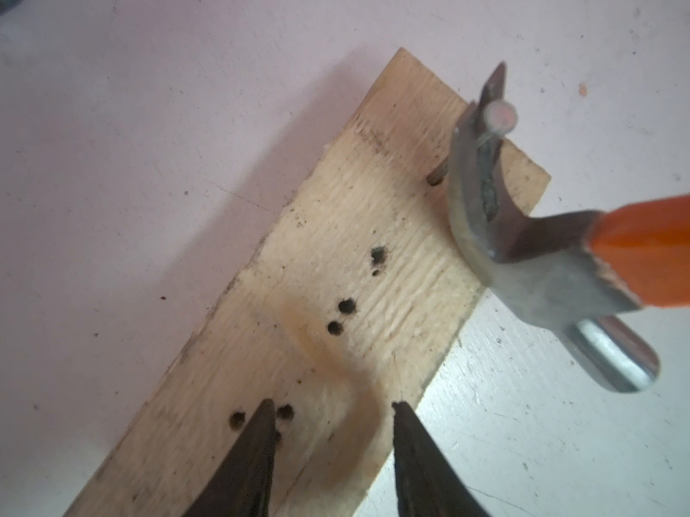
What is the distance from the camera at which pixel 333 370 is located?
0.098 metres

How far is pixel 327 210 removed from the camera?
10.4cm

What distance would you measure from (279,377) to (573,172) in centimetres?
18.7

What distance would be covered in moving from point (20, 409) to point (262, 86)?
0.172 meters

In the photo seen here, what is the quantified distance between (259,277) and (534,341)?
0.149 m

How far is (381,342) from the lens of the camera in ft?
0.342

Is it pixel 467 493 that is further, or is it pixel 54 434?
pixel 54 434

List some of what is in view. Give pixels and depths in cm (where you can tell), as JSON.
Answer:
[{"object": "board", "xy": [321, 291], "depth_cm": 10.0}, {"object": "nail", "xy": [500, 117]}]

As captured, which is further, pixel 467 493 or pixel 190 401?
pixel 190 401

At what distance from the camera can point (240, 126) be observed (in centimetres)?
13.8

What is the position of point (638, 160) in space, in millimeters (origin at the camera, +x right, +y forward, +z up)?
(172, 177, 55)

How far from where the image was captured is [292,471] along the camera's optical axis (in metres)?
0.094

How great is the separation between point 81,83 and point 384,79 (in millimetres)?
138

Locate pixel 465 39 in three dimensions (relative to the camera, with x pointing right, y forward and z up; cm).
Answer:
(6.6, 16.1, 11.3)

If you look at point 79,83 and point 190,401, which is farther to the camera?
point 79,83

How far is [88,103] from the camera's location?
0.417 feet

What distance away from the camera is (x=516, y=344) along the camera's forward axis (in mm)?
159

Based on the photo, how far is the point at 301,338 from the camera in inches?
3.83
